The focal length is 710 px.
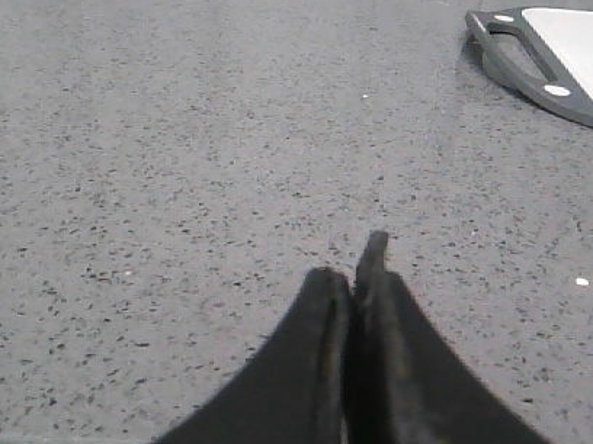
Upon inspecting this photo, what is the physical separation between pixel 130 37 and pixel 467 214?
0.27 meters

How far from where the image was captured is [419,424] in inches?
2.97

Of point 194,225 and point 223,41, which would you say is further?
point 223,41

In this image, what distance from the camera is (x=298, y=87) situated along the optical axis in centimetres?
39.8

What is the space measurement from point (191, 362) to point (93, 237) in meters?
0.07

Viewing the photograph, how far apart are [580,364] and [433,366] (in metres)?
0.15

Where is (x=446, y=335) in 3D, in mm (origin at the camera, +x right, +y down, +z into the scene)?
(48, 36, 226)

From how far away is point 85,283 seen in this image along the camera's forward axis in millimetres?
242

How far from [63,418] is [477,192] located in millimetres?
189

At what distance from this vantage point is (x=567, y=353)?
22.2 cm

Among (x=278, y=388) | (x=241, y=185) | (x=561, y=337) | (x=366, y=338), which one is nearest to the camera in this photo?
(x=278, y=388)

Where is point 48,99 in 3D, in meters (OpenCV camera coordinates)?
(-0.122, -0.062, 0.365)

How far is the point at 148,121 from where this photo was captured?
0.35m

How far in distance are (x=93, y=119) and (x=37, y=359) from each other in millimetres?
163

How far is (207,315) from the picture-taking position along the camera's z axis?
0.23 metres

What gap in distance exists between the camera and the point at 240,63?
1.399 ft

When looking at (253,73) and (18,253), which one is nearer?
(18,253)

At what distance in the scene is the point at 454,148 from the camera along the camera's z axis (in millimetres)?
343

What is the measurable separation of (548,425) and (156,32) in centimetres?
35.8

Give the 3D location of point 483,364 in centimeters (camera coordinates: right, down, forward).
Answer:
(5.6, 4.3, 21.6)

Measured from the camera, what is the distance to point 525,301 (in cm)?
24.4

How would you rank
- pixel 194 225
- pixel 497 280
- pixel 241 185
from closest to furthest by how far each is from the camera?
pixel 497 280, pixel 194 225, pixel 241 185

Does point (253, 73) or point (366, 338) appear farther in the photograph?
point (253, 73)
